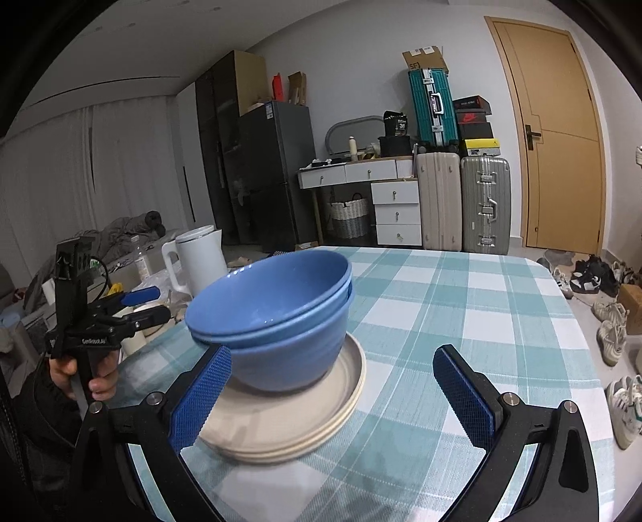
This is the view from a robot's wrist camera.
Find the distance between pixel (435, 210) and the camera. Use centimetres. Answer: 171.0 cm
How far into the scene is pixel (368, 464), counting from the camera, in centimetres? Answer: 17.2 cm
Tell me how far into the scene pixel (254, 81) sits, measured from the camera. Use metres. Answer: 2.315 m
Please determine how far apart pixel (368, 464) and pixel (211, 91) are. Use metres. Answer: 4.114 m
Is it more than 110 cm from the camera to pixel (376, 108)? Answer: Yes
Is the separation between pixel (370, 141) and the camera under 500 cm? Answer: Yes
